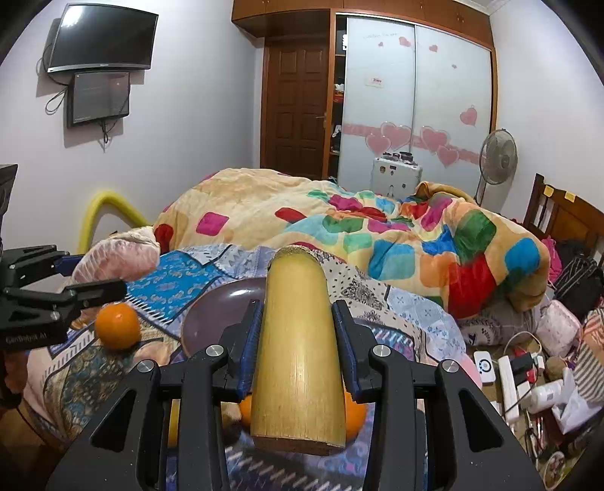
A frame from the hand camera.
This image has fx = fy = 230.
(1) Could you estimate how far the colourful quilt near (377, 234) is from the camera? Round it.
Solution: Roughly 61 cm.
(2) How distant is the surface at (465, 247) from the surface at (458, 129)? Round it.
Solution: Roughly 165 cm.
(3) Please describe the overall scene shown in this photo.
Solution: The photo shows a bedroom in which a black gripper holds a pale yellow, cylindrical object above a bed covered with patterned fabric. A dark plate and orange round items lie on the bed, with colourful bedding heaped behind them. A wall-mounted screen, a wooden door, a wardrobe with heart decorations and a fan are visible in the background, and assorted belongings are crowded together on the right.
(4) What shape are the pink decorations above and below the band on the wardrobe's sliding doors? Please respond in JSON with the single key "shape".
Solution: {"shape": "heart"}
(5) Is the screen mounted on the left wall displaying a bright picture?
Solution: No, it is dark.
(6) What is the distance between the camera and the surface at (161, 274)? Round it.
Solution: Roughly 37 cm.
